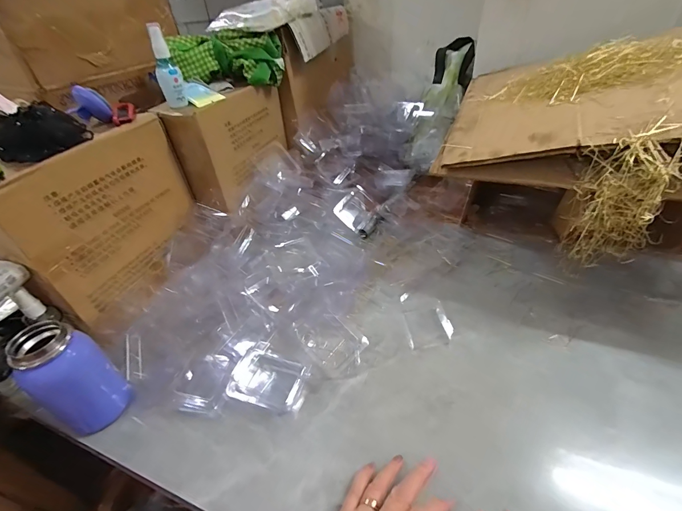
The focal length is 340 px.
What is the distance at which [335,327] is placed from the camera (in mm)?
516

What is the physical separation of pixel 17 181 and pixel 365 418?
20.02 inches

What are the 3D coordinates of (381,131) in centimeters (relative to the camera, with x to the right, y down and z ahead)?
(10.8, -32.9, 89.9)

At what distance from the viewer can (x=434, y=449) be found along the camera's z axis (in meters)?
0.380

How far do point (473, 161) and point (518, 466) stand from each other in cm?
38.5

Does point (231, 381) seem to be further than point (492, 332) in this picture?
No

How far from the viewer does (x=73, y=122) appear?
0.468 meters

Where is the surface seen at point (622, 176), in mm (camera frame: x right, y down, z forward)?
(331, -93, 398)

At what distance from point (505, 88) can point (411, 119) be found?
0.893 ft

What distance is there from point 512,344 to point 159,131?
656mm

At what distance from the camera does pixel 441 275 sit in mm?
603

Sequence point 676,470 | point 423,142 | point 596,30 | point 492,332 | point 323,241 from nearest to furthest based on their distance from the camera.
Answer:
point 676,470
point 492,332
point 323,241
point 596,30
point 423,142

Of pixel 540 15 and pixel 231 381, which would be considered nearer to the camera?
pixel 231 381

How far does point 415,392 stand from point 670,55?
1.936ft

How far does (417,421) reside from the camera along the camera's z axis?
1.331 feet

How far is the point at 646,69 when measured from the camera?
1.561 ft

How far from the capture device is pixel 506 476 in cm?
35.1

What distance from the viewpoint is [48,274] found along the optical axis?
450mm

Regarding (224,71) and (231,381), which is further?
(224,71)

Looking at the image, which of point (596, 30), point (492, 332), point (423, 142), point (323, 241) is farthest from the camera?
point (423, 142)

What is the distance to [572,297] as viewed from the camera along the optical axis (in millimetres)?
529

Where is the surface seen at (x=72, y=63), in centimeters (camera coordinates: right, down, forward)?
(-57.3, -41.1, 72.3)

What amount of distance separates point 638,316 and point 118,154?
812mm
